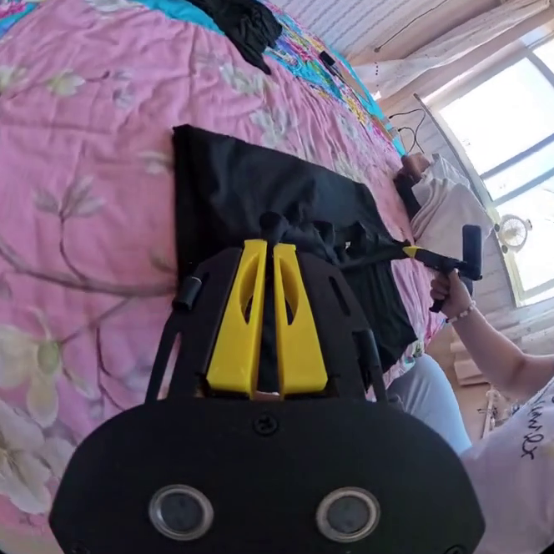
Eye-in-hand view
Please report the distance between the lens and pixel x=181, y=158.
26 cm
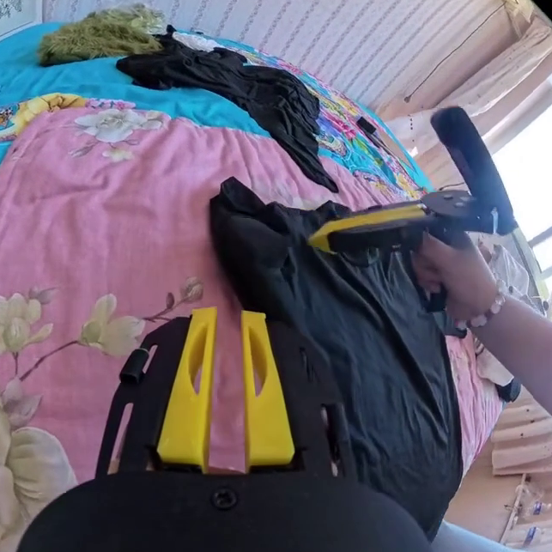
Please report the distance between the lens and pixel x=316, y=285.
36 cm
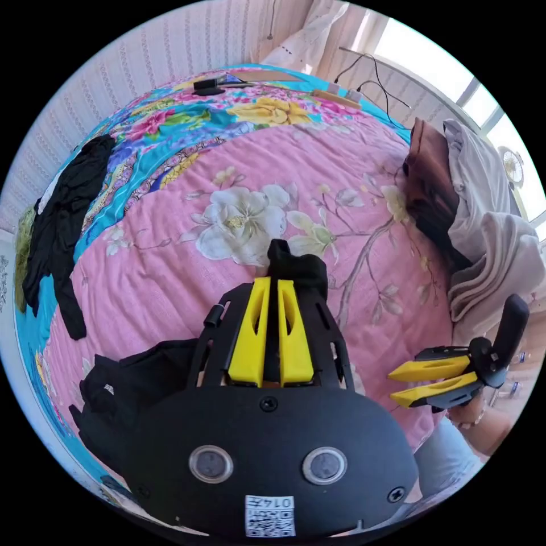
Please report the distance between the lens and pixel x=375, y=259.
23 cm
